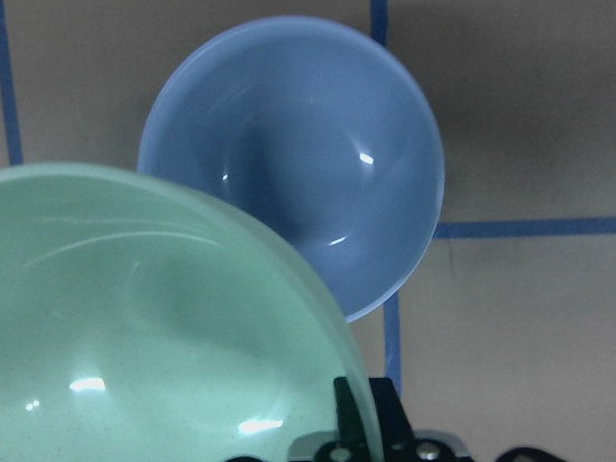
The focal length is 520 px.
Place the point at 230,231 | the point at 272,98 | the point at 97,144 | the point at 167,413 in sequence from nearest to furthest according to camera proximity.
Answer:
1. the point at 230,231
2. the point at 167,413
3. the point at 272,98
4. the point at 97,144

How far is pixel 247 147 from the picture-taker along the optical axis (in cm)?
30.4

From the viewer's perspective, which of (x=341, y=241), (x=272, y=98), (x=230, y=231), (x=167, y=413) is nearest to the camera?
(x=230, y=231)

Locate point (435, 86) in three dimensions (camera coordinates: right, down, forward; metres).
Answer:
(0.075, -0.085, 0.303)

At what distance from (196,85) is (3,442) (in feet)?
0.567

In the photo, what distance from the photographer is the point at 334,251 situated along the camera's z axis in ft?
1.024

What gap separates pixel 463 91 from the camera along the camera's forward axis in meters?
0.302

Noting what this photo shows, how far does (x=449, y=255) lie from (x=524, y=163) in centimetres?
7.0

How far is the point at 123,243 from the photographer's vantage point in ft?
0.590

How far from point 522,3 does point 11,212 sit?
278 mm

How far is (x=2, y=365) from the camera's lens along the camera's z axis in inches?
7.22

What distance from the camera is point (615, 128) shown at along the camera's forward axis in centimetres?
29.4

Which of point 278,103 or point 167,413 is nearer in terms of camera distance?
point 167,413

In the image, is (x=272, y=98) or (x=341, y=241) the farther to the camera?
(x=341, y=241)

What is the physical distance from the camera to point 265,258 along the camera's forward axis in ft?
0.562

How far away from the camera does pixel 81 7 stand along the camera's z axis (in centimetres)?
32.5

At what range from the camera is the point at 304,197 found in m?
0.313

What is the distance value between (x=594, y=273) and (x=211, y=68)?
24.9 cm

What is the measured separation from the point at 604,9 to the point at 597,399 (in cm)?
23.3

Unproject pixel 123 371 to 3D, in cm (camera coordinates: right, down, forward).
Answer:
(-6.7, 5.1, 19.2)

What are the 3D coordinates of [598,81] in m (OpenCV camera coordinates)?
(0.167, -0.086, 0.291)

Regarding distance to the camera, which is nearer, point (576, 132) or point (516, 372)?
point (576, 132)

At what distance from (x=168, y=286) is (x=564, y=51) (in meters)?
0.254
